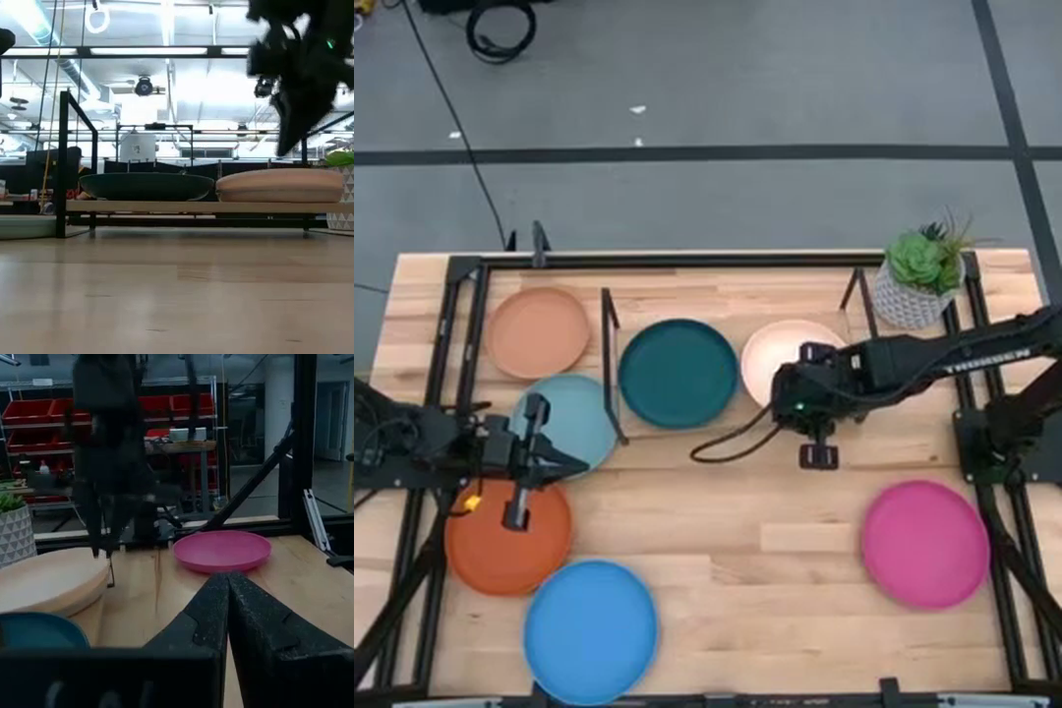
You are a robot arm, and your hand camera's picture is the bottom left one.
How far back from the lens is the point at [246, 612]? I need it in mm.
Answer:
I'd say 76 millimetres.
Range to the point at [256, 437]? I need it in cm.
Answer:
Around 481 centimetres.
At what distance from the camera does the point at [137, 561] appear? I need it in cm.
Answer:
It's roughly 68 centimetres from the lens.
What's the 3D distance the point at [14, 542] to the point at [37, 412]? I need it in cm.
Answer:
Estimated: 444 centimetres.
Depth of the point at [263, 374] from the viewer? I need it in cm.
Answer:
I'd estimate 468 centimetres.
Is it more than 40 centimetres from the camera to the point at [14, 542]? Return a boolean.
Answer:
True
